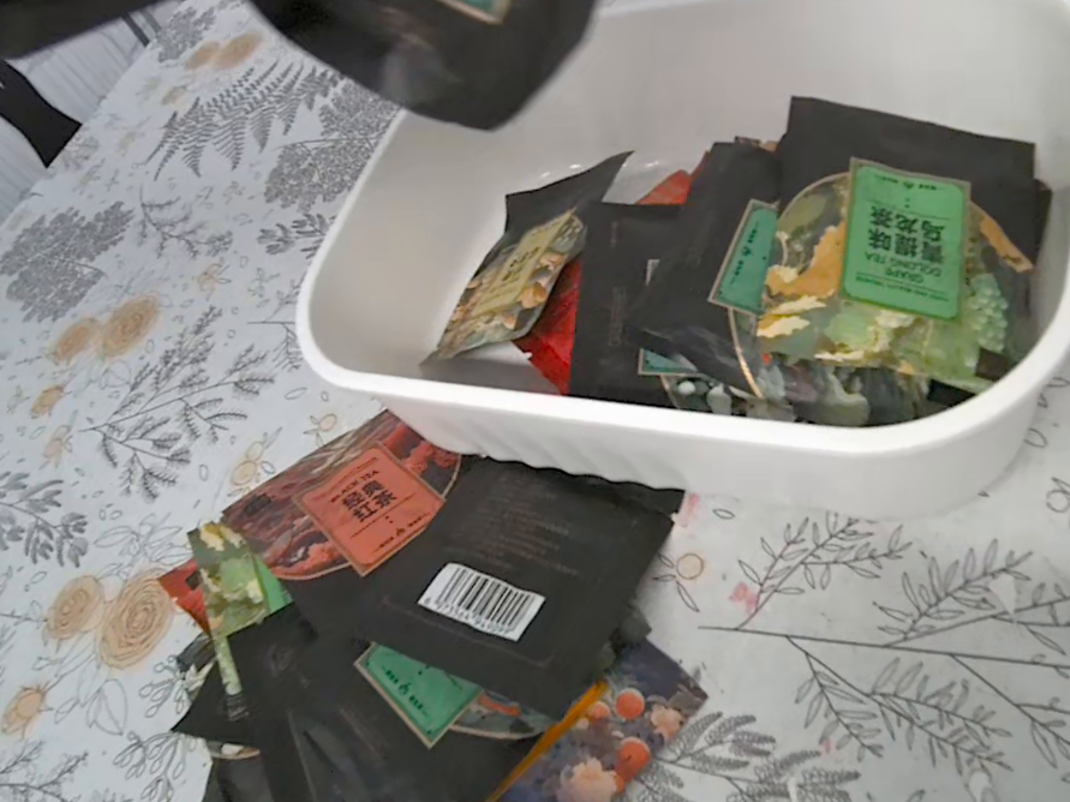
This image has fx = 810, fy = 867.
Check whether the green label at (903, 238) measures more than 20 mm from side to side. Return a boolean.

True

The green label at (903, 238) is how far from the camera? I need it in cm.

~24.5 cm

